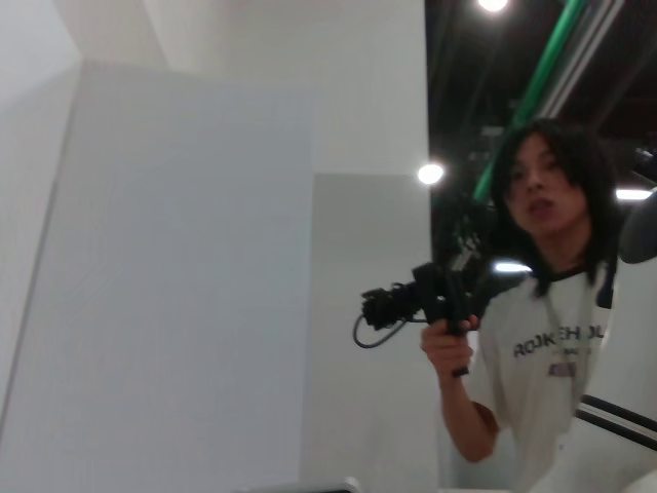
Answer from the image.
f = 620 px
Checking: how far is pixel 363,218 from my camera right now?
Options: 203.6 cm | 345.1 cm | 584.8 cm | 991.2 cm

203.6 cm

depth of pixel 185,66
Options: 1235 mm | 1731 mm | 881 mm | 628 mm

1731 mm

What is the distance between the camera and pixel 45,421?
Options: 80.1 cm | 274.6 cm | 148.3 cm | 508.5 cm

80.1 cm

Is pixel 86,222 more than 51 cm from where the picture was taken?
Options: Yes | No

Yes

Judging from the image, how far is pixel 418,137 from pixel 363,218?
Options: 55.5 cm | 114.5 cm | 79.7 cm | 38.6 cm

38.6 cm

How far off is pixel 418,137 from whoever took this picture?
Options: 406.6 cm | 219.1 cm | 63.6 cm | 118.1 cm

219.1 cm

